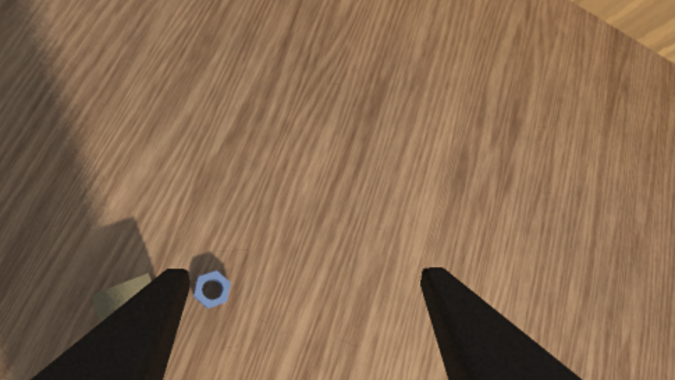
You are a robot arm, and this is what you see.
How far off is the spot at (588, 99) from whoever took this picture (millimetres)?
About 572 mm.

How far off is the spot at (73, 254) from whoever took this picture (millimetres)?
About 332 mm.

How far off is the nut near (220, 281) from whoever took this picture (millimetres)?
About 350 mm.

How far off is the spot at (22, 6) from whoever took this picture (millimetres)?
About 369 mm.

